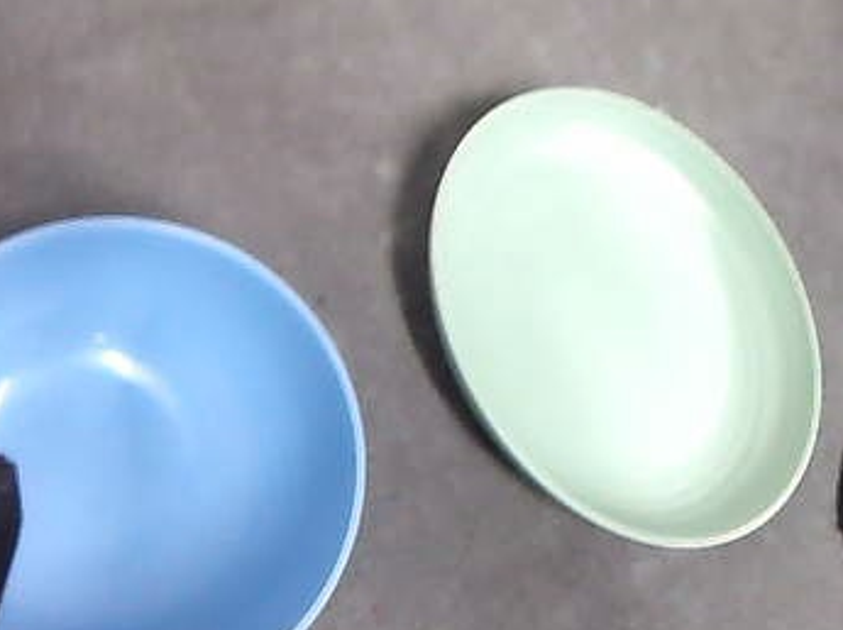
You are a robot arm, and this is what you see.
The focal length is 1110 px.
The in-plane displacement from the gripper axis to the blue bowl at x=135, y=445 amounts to 9.8 centimetres left and 12.6 centimetres down.
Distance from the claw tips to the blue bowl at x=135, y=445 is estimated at 26.1 centimetres.
